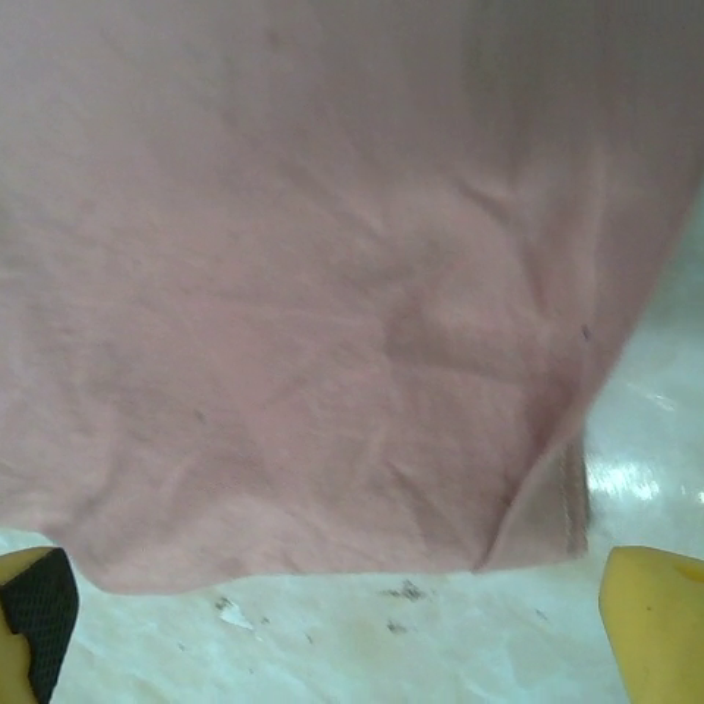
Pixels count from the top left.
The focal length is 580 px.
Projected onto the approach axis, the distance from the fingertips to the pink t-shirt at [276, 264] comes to 9 centimeters.
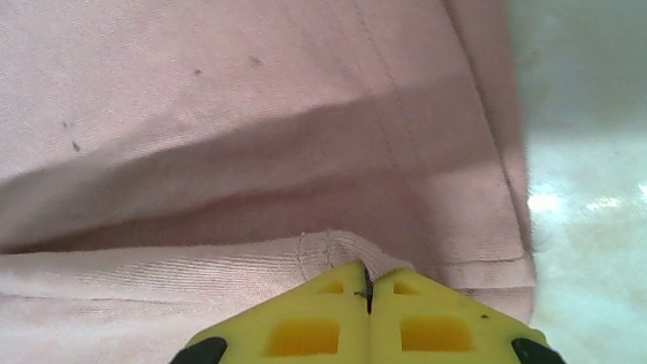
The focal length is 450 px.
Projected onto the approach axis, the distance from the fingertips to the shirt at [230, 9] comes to 6 centimeters.
